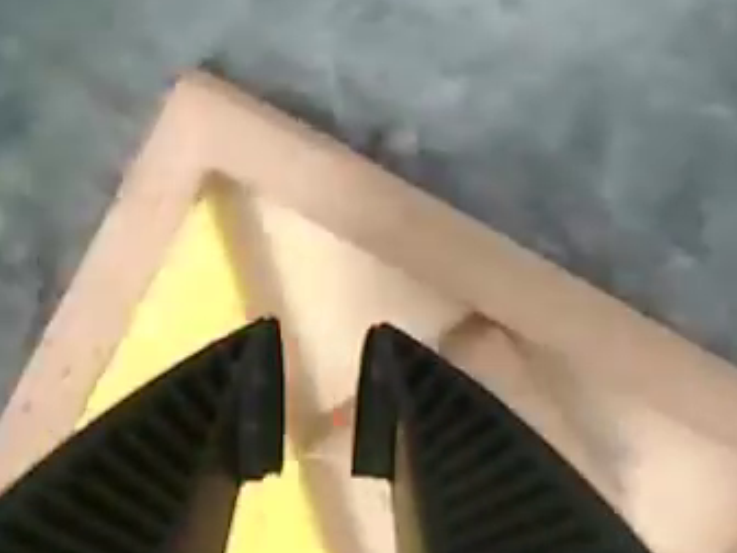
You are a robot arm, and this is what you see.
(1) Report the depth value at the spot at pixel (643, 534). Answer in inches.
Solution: 6.4 inches
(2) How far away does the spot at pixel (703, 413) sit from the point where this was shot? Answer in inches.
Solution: 5.9 inches
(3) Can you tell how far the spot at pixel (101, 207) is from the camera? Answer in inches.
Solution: 5.6 inches
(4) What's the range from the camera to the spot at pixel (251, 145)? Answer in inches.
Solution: 5.2 inches
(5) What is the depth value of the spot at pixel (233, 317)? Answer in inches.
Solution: 5.5 inches
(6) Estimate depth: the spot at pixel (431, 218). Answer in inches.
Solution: 5.4 inches
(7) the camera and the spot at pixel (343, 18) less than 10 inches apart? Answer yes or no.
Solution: yes
